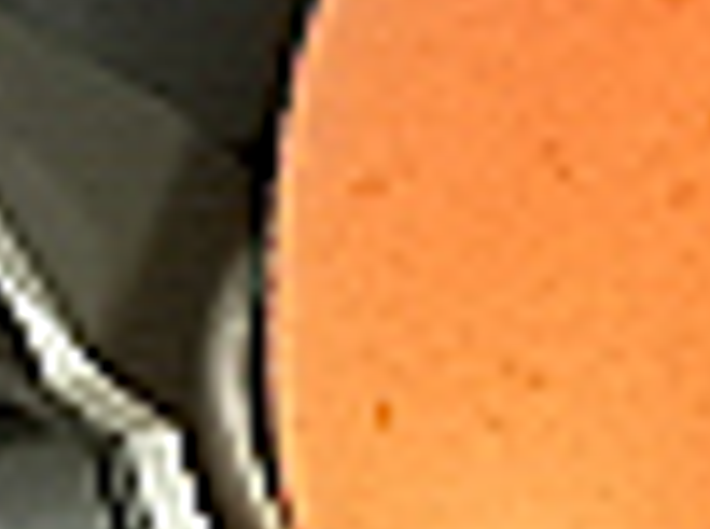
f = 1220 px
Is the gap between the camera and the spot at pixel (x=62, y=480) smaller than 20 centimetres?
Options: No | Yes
No
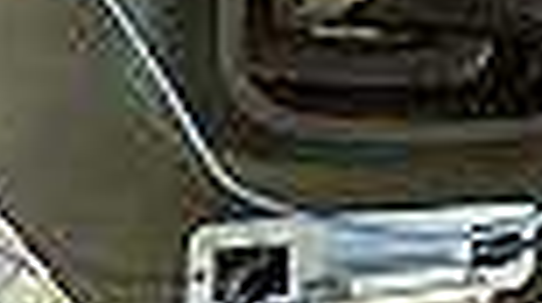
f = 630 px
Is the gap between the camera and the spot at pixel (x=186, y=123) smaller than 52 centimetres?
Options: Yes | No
Yes
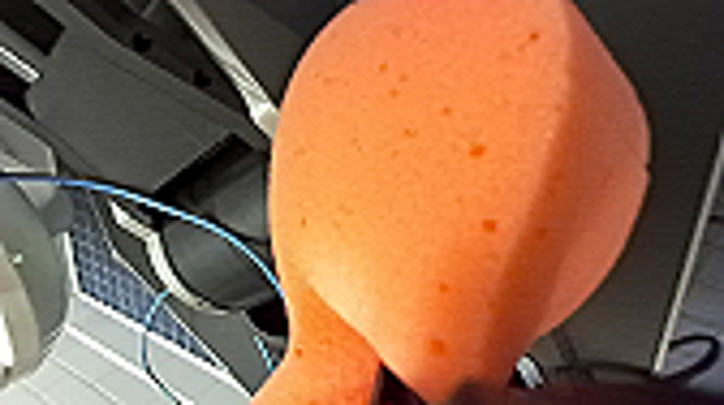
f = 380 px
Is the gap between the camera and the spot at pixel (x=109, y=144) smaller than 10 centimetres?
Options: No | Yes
No
